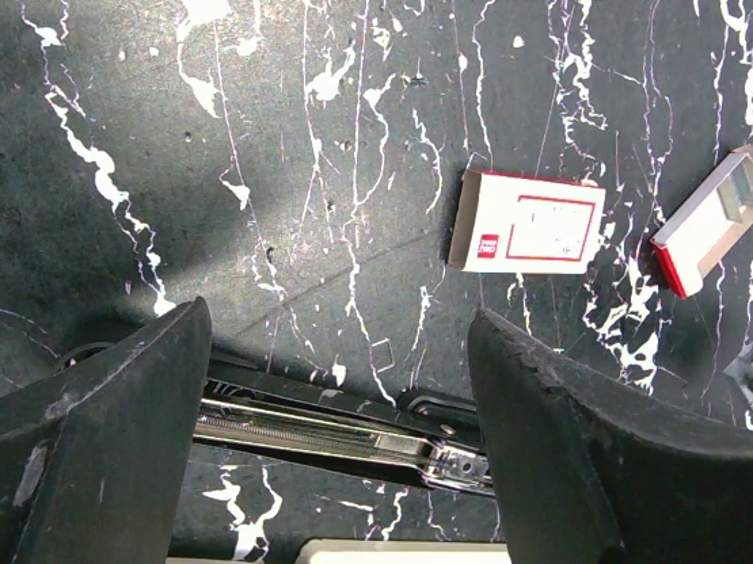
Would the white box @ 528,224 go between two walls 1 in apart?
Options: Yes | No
No
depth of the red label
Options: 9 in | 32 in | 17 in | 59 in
9 in
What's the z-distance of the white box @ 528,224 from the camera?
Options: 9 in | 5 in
9 in
